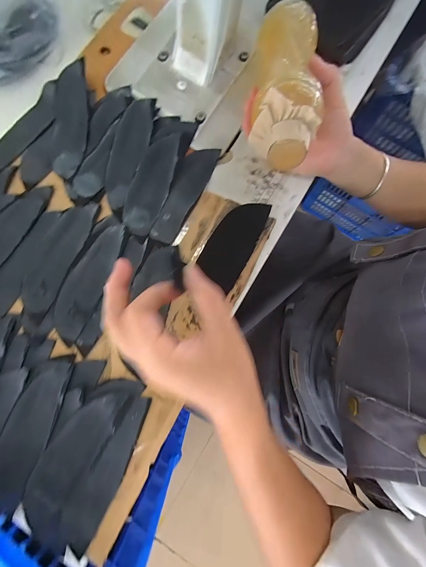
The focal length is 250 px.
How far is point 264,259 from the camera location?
0.296 meters

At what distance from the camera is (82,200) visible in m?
0.297

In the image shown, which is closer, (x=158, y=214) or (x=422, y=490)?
(x=422, y=490)

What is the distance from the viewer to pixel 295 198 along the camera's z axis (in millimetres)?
306

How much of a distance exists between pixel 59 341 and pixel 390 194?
444 mm

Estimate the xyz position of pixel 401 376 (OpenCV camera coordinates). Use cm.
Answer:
(15.5, 7.6, 20.5)

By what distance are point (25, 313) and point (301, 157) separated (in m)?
0.334

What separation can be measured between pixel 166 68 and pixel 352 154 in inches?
10.05

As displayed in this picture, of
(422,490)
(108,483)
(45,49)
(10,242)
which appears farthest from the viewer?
(45,49)

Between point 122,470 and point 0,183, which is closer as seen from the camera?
point 122,470

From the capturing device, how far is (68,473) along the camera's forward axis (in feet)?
0.818

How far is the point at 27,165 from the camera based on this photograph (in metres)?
0.303

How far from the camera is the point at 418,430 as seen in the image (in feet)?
0.569

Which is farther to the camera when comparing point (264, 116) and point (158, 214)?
point (158, 214)

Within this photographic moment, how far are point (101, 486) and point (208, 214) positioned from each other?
308 mm

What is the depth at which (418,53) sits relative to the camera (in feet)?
1.684

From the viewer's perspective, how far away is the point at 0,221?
29.3 centimetres

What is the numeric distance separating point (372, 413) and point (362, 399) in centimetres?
1.3

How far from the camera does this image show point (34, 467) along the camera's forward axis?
24.8 centimetres

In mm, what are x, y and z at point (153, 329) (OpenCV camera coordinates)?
(-38, 29, 159)

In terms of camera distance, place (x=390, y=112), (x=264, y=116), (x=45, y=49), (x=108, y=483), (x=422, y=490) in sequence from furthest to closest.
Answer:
(x=390, y=112), (x=45, y=49), (x=108, y=483), (x=264, y=116), (x=422, y=490)

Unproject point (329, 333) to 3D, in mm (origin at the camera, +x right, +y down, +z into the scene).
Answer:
(160, 69, 340)

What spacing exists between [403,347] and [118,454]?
0.938ft
